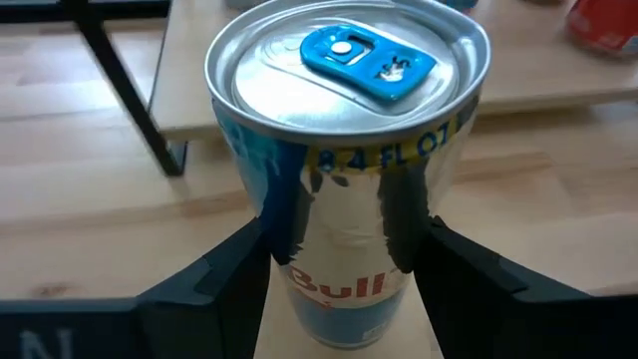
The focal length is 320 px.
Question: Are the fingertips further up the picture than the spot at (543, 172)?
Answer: No.

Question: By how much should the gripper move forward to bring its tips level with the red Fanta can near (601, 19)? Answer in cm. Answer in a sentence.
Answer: For the fingertips to be even with the red Fanta can near (601, 19), the arm must advance 15.3 centimetres.

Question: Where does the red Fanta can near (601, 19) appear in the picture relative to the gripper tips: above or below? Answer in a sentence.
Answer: The red Fanta can near (601, 19) appears above the gripper tips in the picture.

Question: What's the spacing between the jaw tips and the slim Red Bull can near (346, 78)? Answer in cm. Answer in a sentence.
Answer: The Euclidean distance from the gripper fingertips to the slim Red Bull can near (346, 78) is 5.9 centimetres.

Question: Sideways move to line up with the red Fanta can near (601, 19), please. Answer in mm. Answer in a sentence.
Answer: The TCP must translate sideways to align with the red Fanta can near (601, 19), by 188 millimetres to the right.

